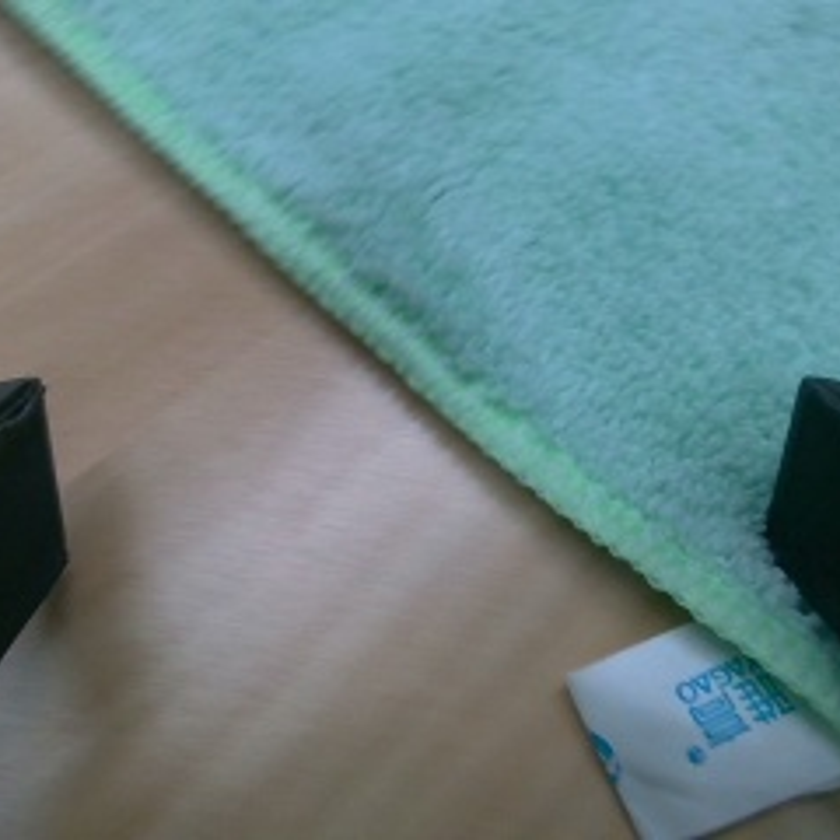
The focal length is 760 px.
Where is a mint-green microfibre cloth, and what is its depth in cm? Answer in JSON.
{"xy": [638, 208], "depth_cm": 10.8}
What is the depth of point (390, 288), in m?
0.11
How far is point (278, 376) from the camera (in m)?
0.11
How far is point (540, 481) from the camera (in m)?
0.10
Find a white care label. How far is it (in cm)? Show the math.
Pixel: (708, 743)
Opposite edges: (606, 773), (786, 696)
Apparent size = √((786 - 606)² + (773 - 696)²) = 196 px
Actual size ≈ 2.2 cm
Distance = focal length × actual size / apparent size = 760 × 2.2 / 196 = 8.5 cm
